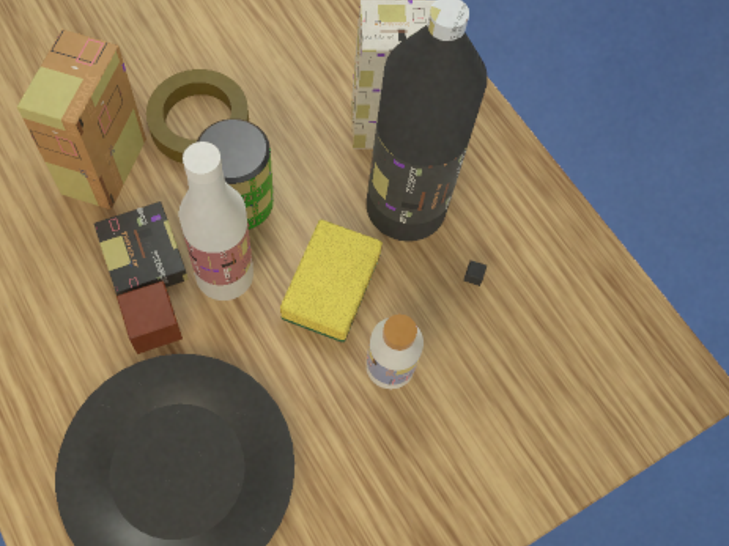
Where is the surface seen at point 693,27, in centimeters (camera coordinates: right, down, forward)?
(76.3, -57.1, 206.6)

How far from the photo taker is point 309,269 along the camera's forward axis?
0.883m

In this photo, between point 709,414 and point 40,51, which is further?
point 40,51

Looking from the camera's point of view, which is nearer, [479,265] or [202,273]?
[202,273]

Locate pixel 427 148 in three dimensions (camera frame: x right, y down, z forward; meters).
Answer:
(0.055, -0.109, 0.769)

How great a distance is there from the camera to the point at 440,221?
926mm

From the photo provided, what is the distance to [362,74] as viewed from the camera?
2.810 ft

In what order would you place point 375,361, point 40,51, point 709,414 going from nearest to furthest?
point 375,361, point 709,414, point 40,51

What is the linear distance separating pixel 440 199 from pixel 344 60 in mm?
260

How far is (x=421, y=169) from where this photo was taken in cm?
80.1

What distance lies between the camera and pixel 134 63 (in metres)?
1.010

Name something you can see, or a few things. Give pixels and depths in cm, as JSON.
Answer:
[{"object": "sponge", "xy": [331, 280], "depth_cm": 87.9}, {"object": "cube", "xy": [148, 317], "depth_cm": 83.5}, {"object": "bottle", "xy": [394, 351], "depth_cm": 79.6}, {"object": "box", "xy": [84, 118], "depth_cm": 79.4}]

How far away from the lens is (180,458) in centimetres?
82.5

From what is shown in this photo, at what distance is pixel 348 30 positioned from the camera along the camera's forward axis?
1.048 meters

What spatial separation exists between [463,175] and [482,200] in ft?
0.120

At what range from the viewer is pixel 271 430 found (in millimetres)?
833

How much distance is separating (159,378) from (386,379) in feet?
0.719

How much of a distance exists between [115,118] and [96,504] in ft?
1.220
